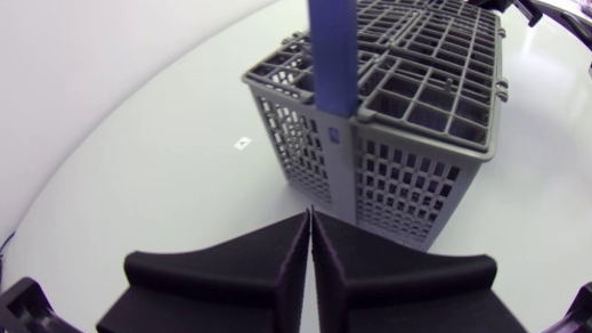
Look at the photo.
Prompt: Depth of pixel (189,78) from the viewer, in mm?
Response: 444mm

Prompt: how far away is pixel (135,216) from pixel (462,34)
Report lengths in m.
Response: 0.369m

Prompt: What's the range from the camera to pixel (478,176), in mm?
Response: 202mm

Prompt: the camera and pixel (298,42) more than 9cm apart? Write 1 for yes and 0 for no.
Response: 1

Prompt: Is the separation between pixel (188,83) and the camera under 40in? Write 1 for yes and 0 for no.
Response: 1

